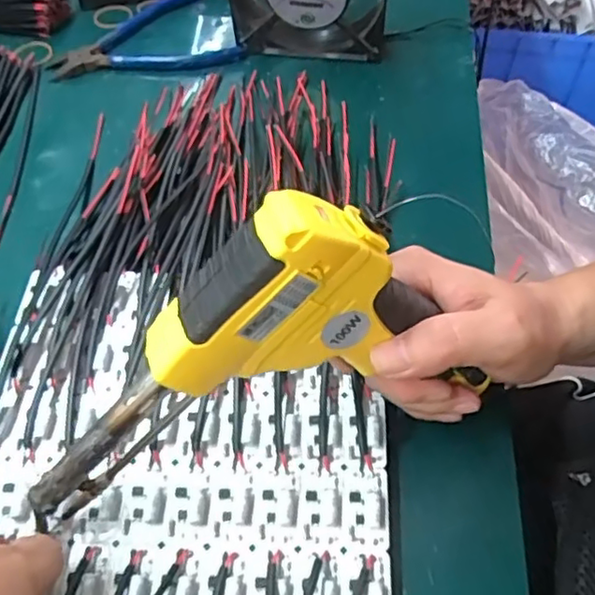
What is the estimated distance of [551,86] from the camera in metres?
1.31

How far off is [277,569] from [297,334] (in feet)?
0.36

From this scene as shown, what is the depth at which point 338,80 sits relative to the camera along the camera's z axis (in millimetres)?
473

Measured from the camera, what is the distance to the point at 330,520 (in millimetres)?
281

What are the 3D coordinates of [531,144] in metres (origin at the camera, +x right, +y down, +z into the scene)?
(0.293, -0.192, 0.742)

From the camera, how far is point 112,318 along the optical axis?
0.34 metres

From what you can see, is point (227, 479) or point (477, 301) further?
point (227, 479)

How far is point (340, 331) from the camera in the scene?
0.23 metres

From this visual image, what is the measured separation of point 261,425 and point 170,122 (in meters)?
0.25

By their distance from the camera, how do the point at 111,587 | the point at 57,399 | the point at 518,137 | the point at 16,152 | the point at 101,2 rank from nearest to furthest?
1. the point at 111,587
2. the point at 57,399
3. the point at 16,152
4. the point at 101,2
5. the point at 518,137

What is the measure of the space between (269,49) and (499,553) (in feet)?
1.29

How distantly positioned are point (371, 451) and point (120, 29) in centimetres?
41.0

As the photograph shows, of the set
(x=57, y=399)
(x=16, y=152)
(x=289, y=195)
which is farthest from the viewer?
(x=16, y=152)

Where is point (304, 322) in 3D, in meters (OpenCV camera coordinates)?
(0.003, 0.008, 0.222)

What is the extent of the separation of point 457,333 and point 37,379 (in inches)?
8.36

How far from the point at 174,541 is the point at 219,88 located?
327 mm

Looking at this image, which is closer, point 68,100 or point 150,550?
point 150,550

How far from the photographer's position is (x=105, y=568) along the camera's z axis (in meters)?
0.28

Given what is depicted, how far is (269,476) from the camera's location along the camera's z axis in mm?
294

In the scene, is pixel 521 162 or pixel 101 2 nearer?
pixel 101 2

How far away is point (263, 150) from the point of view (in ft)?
1.40

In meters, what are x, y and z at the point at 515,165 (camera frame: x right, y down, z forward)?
(0.293, -0.179, 0.801)

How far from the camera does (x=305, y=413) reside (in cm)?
30.7
